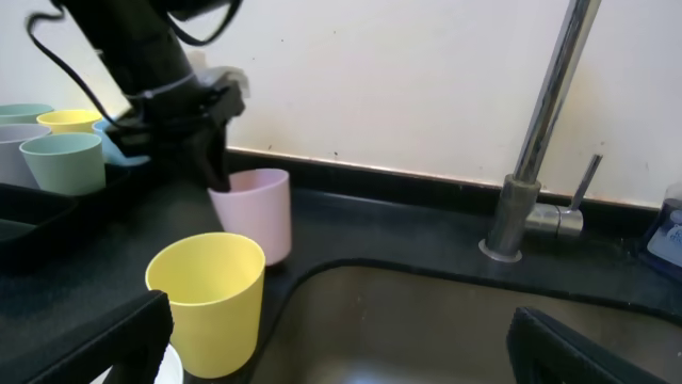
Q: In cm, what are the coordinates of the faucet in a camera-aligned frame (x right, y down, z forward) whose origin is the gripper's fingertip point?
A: (20.3, -1.3, 28.9)
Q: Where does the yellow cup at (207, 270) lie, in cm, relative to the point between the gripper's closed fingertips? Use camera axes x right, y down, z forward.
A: (-10.5, 2.5, 17.8)
